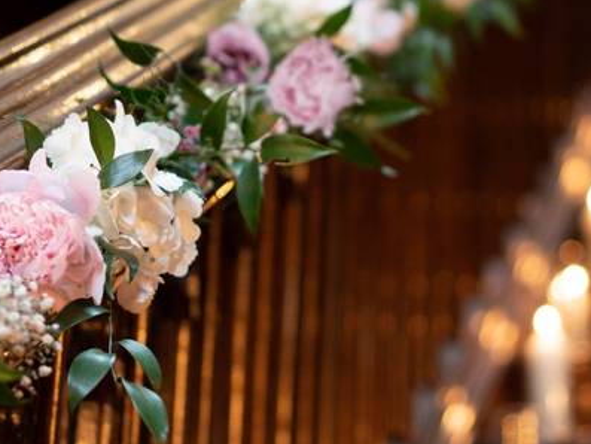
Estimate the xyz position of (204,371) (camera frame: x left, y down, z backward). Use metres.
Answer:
(0.08, 0.14, -1.56)

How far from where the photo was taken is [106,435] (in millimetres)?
1370

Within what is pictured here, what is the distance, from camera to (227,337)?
162 cm

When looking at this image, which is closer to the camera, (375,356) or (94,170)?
(94,170)

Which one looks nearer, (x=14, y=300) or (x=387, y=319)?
(x=14, y=300)

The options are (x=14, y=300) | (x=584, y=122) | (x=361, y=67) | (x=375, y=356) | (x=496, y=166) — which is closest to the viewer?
(x=14, y=300)

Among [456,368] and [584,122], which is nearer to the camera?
[456,368]

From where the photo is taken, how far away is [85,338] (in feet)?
4.39

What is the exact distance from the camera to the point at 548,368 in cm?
251

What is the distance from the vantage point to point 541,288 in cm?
289

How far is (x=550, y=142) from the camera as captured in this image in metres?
3.22

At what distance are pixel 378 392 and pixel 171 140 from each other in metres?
0.90

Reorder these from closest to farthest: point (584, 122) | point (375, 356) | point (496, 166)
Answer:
point (375, 356), point (496, 166), point (584, 122)

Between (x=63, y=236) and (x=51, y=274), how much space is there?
0.09 feet

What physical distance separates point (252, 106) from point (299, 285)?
42cm

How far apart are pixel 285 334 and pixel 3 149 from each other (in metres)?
0.66

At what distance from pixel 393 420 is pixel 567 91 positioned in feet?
4.51

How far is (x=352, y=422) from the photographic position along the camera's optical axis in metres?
2.03

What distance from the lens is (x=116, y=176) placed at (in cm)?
119

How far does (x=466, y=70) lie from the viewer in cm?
270

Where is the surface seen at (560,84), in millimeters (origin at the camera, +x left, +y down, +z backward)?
(-521, -271, -3333)

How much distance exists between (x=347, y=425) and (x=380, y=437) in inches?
5.2

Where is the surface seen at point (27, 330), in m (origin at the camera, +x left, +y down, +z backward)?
(0.17, 0.07, -1.08)
